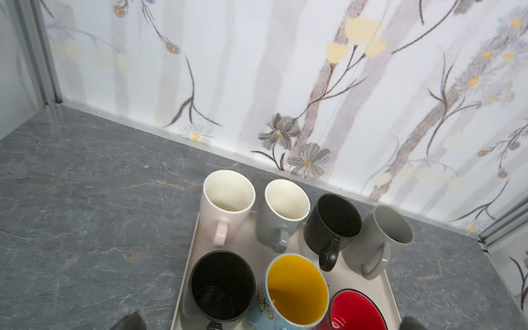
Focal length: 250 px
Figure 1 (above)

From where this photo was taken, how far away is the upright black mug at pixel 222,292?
~360 millimeters

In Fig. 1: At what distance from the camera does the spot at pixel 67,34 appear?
~498 millimeters

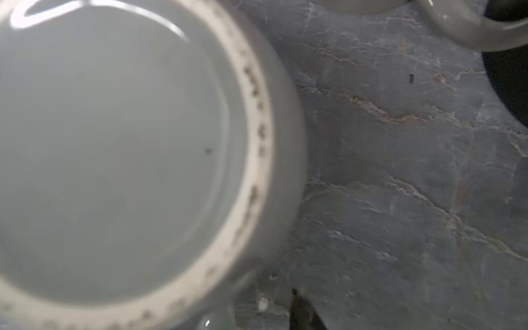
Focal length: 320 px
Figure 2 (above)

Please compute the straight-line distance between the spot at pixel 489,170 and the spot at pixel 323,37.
~89 millimeters

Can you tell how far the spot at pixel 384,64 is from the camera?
~151 millimeters

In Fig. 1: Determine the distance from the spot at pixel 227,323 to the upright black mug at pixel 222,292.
~105 millimeters

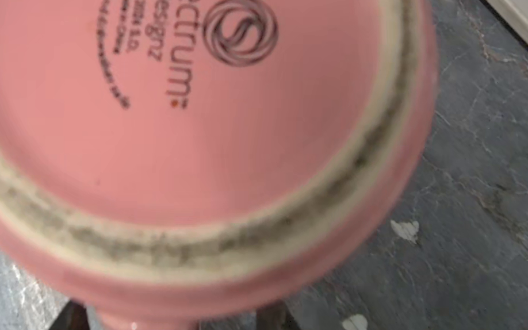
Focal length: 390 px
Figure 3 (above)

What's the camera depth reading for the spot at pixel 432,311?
~177 millimeters

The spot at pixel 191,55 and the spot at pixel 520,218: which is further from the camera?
The spot at pixel 520,218

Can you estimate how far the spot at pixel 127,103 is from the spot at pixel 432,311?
~155 millimeters

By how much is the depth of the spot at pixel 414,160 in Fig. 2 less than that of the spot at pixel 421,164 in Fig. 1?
471 millimeters

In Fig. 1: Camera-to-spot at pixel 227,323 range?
~259 millimeters

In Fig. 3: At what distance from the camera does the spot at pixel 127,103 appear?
~59 millimeters

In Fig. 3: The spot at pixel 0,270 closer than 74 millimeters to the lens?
No

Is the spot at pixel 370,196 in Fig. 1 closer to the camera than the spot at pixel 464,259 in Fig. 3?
No

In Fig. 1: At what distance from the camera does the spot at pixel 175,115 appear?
~589 millimeters

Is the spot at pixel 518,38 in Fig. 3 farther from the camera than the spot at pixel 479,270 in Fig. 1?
No

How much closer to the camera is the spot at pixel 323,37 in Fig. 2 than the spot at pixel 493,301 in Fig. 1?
383 millimeters

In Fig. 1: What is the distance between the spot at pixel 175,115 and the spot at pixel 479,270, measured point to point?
~800 millimeters

